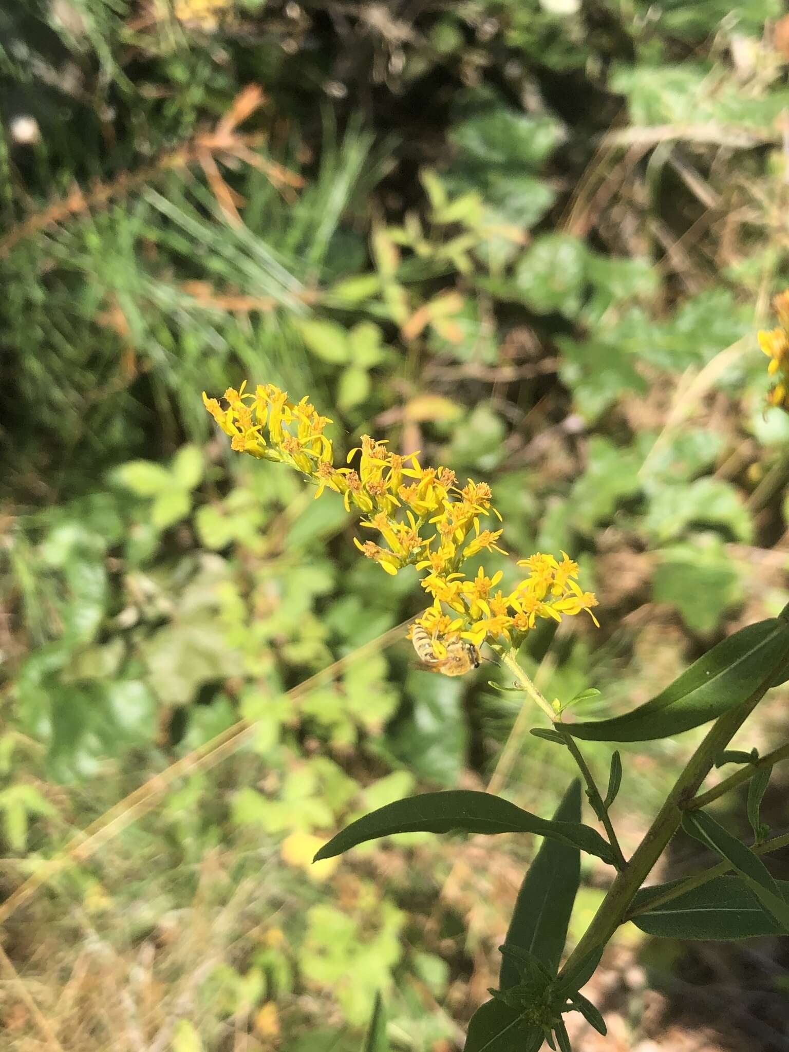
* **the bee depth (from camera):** 18 centimetres
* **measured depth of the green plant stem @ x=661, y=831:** 16 centimetres
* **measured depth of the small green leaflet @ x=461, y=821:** 16 centimetres
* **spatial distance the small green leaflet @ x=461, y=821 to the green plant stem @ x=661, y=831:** 3 centimetres
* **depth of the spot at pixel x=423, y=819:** 16 centimetres
